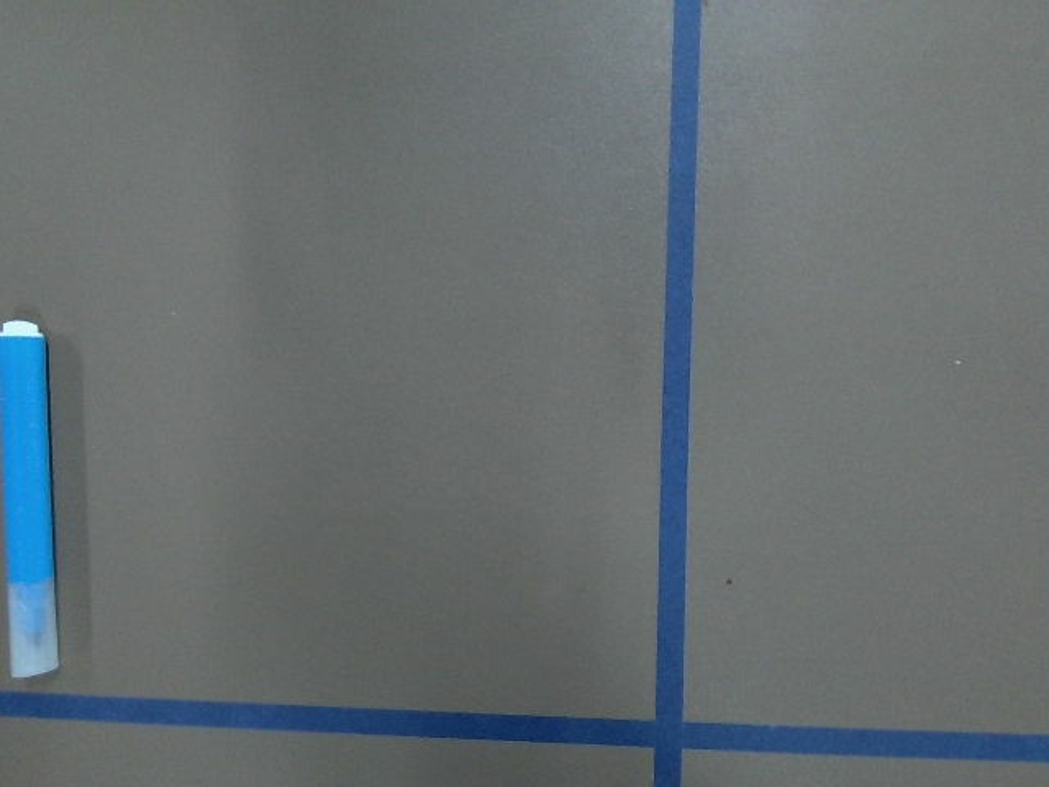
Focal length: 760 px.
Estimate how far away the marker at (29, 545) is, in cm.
29.1
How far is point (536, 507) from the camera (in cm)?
28.4
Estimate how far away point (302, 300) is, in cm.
29.1
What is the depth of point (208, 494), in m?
0.292
